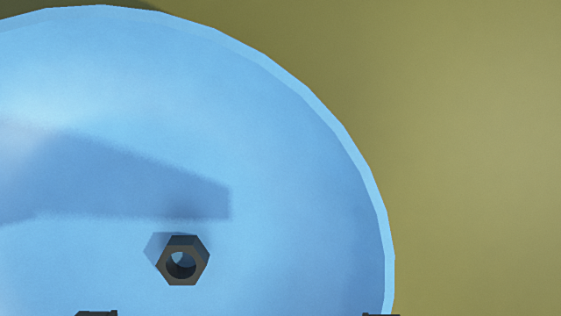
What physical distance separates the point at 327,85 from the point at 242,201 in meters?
0.051

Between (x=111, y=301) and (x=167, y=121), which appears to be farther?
(x=111, y=301)

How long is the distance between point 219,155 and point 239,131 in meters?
0.014

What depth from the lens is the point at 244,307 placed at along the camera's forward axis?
0.550ft

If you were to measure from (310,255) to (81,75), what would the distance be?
9.7 cm

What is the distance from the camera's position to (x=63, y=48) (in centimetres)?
12.2

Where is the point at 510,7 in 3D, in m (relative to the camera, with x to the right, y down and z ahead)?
(0.077, -0.050, 0.143)

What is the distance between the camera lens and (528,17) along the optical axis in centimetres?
14.4

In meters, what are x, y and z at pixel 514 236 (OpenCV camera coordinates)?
(0.091, 0.030, 0.165)

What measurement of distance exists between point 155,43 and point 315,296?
0.102 metres

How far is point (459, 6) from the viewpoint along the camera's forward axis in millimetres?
143

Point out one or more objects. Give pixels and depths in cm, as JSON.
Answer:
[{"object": "nut", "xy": [178, 271], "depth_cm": 15.9}, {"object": "bowl", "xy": [175, 161], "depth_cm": 15.2}]

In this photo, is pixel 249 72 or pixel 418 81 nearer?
pixel 249 72

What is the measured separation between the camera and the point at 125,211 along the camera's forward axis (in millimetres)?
157

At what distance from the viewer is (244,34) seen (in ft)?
0.474

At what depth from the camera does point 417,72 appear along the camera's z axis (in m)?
0.148

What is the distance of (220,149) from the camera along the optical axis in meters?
0.150

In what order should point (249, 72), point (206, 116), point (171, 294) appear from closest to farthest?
point (249, 72), point (206, 116), point (171, 294)
